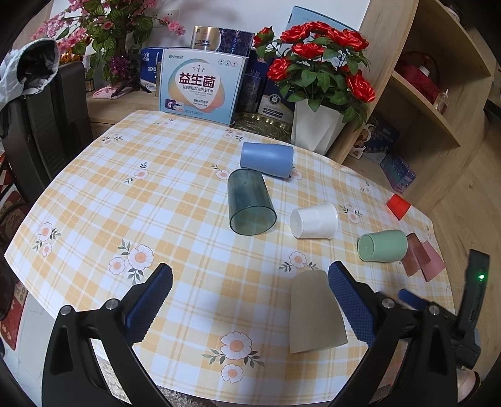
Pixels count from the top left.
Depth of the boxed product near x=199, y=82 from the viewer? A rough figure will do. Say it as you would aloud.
Fifty centimetres

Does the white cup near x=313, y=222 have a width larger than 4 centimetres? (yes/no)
Yes

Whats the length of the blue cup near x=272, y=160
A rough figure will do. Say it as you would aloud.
Eleven centimetres

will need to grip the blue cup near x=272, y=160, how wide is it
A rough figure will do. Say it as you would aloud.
Six centimetres

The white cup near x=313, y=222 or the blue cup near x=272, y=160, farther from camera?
The blue cup

